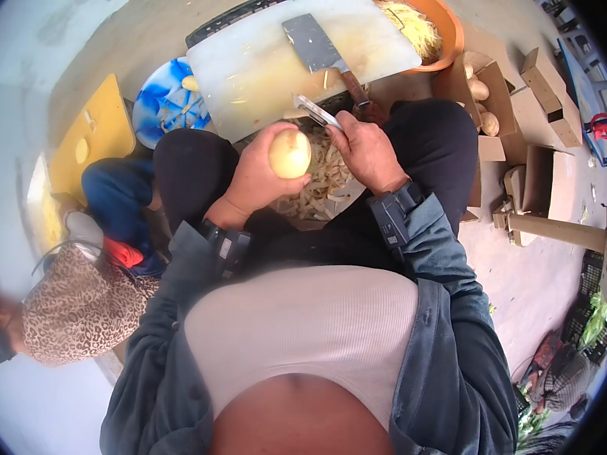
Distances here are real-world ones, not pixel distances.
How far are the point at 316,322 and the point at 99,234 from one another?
1.704 ft

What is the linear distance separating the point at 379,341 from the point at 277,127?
0.901 feet

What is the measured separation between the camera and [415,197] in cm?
27.3

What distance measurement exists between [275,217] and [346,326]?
26.1cm

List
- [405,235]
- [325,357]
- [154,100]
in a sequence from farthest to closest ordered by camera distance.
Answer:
[154,100] > [405,235] > [325,357]

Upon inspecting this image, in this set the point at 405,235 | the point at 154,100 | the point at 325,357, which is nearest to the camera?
the point at 325,357

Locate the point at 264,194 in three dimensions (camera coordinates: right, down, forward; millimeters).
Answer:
(-50, -43, 299)

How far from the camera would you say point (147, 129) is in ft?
2.217

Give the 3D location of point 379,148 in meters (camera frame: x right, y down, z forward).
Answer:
(0.100, -0.102, 0.279)

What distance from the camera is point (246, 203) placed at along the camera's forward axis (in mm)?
301

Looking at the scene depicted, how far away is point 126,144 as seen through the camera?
1.658ft

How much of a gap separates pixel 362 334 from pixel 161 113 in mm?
1030

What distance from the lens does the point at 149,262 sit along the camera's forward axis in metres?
0.565

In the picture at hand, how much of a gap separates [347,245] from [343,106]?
1.750ft

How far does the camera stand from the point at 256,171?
0.956ft

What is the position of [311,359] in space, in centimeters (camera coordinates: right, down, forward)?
(0.8, 10.1, 15.9)

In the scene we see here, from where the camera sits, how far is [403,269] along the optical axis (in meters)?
0.302

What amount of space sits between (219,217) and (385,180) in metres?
0.225

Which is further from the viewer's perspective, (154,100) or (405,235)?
(154,100)

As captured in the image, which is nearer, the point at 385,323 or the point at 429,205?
the point at 385,323

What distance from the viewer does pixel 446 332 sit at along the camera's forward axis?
0.169 metres

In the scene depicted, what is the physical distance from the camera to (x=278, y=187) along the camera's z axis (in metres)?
0.302
